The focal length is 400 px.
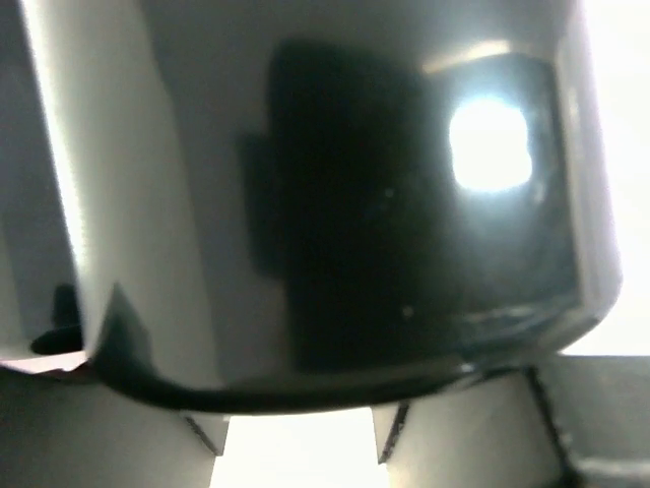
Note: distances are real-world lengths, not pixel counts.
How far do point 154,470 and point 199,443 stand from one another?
2.1cm

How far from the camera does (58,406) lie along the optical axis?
4.8cm

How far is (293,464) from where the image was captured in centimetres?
26.3

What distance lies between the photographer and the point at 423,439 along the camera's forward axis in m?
0.065

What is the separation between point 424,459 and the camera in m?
0.071

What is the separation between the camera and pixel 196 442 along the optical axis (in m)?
0.093

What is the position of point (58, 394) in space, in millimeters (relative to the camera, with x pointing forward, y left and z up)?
(46, 30, -17)

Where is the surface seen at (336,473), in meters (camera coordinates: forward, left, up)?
(0.298, -0.015, -0.170)

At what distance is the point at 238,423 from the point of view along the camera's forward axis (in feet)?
0.760

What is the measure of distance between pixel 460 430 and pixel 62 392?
0.169 feet

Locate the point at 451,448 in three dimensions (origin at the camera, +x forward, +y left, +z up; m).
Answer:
(0.059, -0.020, -0.030)

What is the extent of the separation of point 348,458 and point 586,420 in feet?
1.046

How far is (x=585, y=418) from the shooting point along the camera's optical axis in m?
0.032

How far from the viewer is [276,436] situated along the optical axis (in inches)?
9.99

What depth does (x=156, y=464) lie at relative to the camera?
2.92 inches
